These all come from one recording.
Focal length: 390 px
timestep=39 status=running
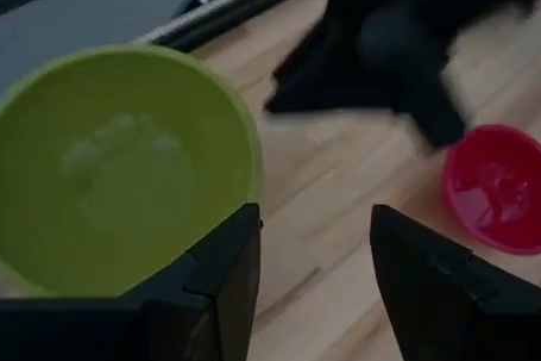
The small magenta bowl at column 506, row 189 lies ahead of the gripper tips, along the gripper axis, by 24.3 cm.
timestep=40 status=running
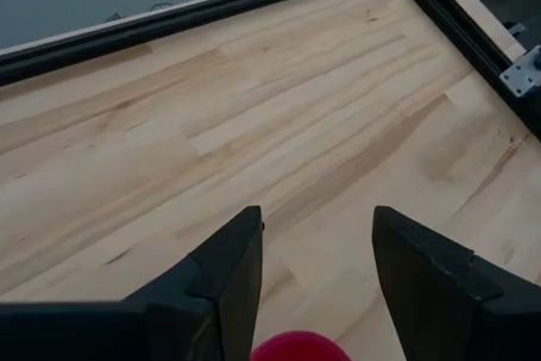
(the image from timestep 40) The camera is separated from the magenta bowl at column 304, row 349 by 33.4 cm.
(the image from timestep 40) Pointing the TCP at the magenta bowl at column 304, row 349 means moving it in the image down.
